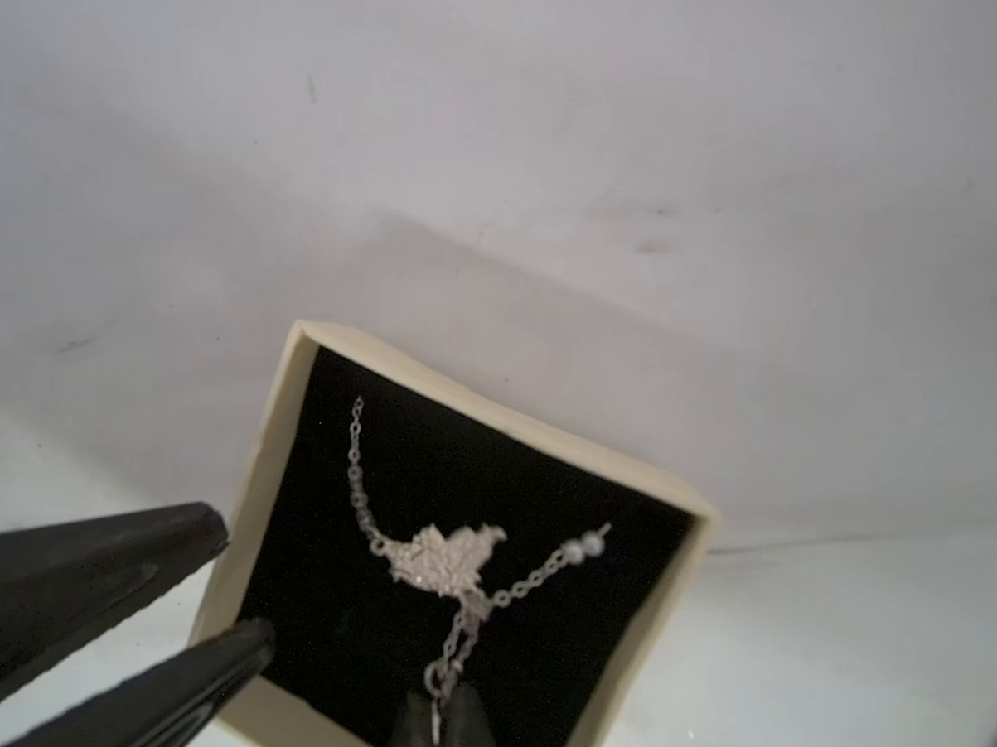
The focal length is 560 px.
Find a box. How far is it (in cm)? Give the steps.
Location: (535, 487)
Edges: (235, 512), (625, 691)
Span in pixels = √((625 − 235)² + (691 − 512)²) = 429 px
True span ≈ 9.8 cm
Distance = focal length × true span / span in pixels = 560 × 9.8 / 429 = 12.8 cm
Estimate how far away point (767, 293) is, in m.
0.13
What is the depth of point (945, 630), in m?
0.12
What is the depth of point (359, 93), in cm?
14.3
